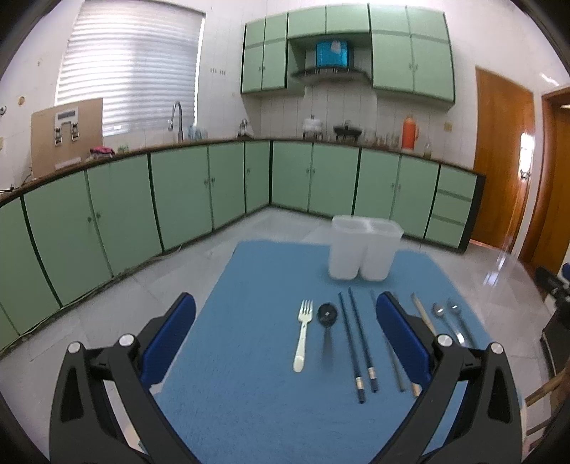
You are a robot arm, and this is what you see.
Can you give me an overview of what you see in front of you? I see a room fitted like a kitchen, with green cabinets along the walls, a tap on the left and a wooden door on the right. On the pale floor lies a blue mat with several slim utensils and a white holder on it. My two black gripper fingers reach in from the bottom of the view.
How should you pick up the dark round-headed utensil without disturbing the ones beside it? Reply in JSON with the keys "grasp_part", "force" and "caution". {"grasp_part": "handle", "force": "gentle", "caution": "lift straight up to avoid bumping the neighbouring utensils"}
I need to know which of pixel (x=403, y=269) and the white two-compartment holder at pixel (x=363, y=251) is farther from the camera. Pixel (x=403, y=269)
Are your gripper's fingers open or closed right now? The gripper is open, with its two black fingers spread apart.
